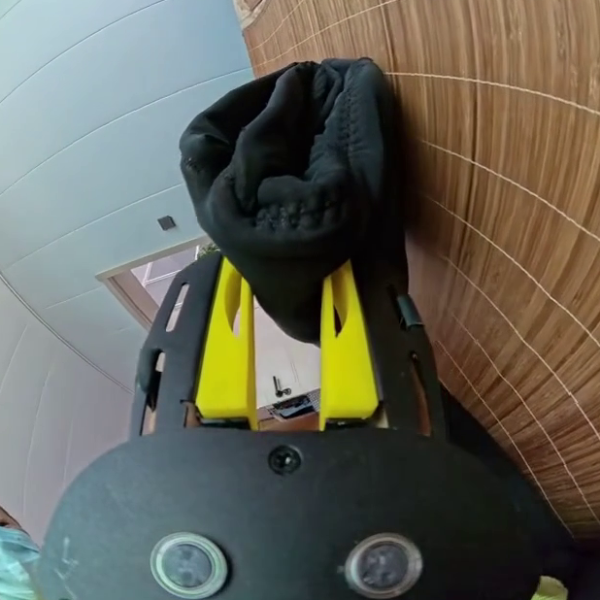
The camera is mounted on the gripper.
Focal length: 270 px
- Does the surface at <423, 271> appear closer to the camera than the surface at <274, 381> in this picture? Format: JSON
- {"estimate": true}
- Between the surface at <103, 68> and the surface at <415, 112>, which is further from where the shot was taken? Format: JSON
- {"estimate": "surface at <103, 68>"}
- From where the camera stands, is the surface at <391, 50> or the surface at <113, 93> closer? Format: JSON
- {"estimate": "surface at <391, 50>"}
